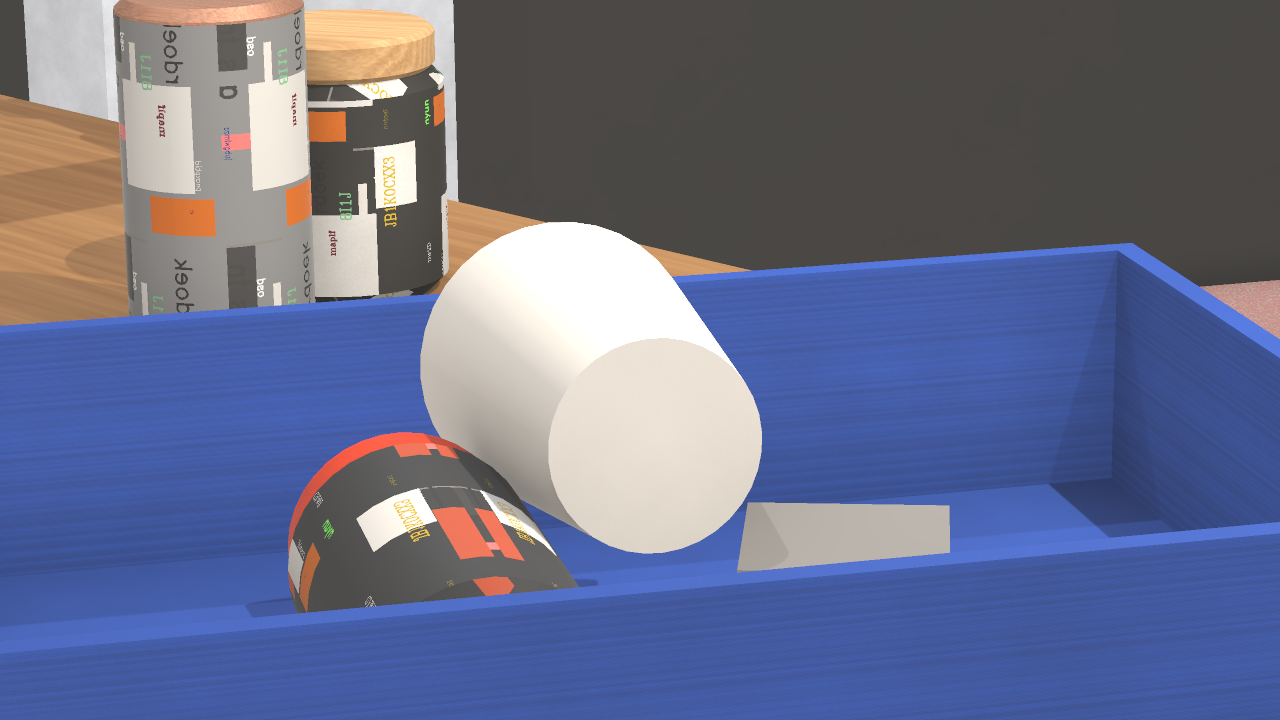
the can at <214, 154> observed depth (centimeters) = 121
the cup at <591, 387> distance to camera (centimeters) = 86
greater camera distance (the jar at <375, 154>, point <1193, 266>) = point <1193, 266>
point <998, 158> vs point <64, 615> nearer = point <64, 615>
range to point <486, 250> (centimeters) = 96
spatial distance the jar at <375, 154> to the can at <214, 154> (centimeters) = 8
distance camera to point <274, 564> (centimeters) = 101
